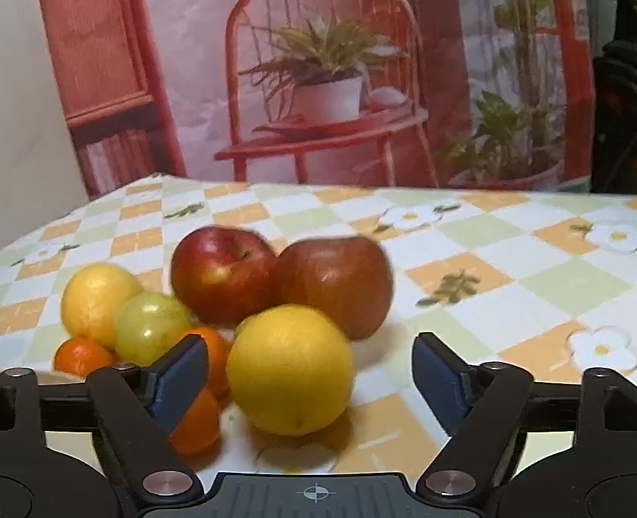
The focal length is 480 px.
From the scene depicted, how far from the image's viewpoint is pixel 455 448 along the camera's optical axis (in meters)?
0.069

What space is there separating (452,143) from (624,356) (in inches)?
35.04

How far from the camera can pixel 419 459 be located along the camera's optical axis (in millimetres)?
183

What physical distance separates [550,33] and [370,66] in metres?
0.479

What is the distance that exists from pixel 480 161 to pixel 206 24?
26.48 inches

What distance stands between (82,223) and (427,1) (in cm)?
79.2

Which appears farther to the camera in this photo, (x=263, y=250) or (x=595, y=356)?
(x=263, y=250)

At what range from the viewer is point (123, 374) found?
0.095 m

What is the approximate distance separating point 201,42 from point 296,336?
790 millimetres

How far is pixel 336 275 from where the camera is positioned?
236mm

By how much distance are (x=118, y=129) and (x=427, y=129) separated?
2.106ft

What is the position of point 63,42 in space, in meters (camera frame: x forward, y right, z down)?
(0.744, -0.479, -0.398)

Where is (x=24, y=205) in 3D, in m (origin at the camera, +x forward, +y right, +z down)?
(1.117, -0.789, -0.134)

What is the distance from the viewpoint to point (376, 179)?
101.7 centimetres

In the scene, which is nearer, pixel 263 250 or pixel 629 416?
pixel 629 416

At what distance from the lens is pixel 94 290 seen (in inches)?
10.53

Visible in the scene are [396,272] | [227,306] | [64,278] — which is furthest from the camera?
[64,278]

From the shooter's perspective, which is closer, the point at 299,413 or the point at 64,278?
the point at 299,413

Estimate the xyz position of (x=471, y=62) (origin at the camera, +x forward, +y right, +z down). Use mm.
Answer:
(960, 340, -427)

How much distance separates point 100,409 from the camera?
0.253 feet

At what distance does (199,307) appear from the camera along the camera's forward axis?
26.4 cm

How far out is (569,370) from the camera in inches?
8.15

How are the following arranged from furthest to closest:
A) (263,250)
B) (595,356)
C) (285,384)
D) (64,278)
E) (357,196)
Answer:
1. (357,196)
2. (64,278)
3. (263,250)
4. (595,356)
5. (285,384)
